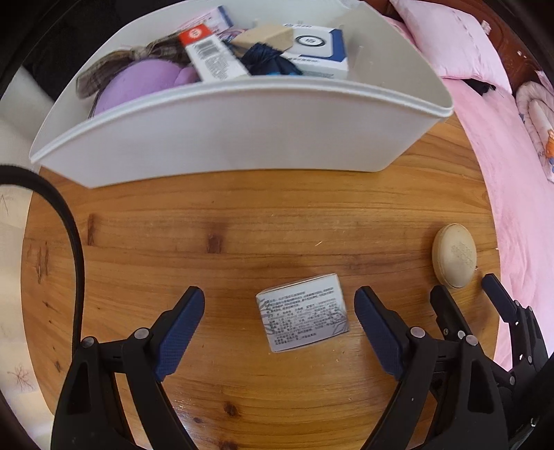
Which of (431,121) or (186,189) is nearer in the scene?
(431,121)

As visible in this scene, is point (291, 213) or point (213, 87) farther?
point (291, 213)

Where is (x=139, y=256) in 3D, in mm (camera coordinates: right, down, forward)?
(-101, 19, 130)

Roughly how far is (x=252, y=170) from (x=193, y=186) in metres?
0.045

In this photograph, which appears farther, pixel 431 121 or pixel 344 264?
pixel 344 264

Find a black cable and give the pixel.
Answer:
[72,234]

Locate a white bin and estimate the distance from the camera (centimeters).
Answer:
[225, 138], 10.1 centimeters

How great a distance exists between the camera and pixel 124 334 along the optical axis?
11.6 centimetres

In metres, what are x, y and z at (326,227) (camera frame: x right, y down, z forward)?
(0.034, -0.002, 0.145)

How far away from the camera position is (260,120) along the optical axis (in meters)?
0.087

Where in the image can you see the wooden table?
(242,228)

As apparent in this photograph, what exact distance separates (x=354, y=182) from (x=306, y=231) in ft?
0.169

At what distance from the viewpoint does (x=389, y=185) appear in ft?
0.467

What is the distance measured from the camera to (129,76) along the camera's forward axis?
9.4cm

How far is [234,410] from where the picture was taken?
0.120 m

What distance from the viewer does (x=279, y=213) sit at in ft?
0.482

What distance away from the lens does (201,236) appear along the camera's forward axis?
136 mm

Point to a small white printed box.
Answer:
[303, 311]

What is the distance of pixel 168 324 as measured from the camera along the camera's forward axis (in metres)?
0.074

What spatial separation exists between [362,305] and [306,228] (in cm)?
6.6

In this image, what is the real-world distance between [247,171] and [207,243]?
5.8 centimetres
